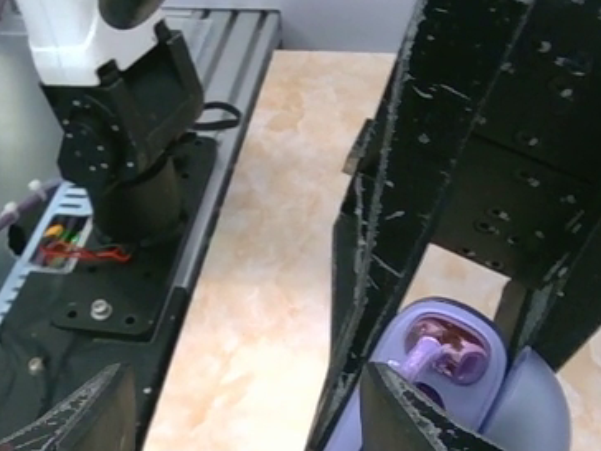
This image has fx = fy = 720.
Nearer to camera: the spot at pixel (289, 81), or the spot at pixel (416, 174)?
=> spot at pixel (416, 174)
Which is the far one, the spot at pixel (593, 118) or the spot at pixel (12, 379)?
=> spot at pixel (12, 379)
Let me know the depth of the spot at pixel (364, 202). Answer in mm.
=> 199
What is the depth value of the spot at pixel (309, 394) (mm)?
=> 420
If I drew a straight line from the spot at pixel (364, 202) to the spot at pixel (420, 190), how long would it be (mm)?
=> 37
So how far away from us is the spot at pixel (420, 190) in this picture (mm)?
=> 163
